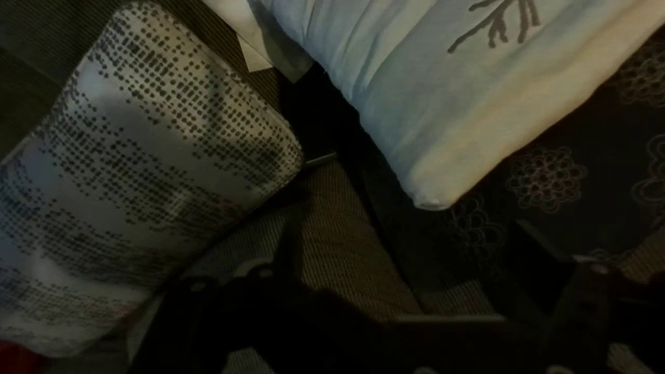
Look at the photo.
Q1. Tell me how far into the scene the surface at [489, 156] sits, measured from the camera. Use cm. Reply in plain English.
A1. From where the picture was taken, the surface at [489, 156] is about 20.7 centimeters away.

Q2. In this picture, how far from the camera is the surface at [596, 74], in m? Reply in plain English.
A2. The surface at [596, 74] is at a depth of 0.196 meters.

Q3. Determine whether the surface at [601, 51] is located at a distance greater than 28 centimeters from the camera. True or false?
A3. False

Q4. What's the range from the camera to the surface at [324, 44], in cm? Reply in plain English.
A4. In camera coordinates, the surface at [324, 44] has a depth of 31.9 centimeters.

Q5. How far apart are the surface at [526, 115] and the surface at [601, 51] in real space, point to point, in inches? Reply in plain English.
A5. The segment joining the surface at [526, 115] and the surface at [601, 51] has a length of 1.8 inches.

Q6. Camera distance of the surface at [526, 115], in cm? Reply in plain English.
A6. Measured from the camera, the surface at [526, 115] is 20.1 centimeters away.

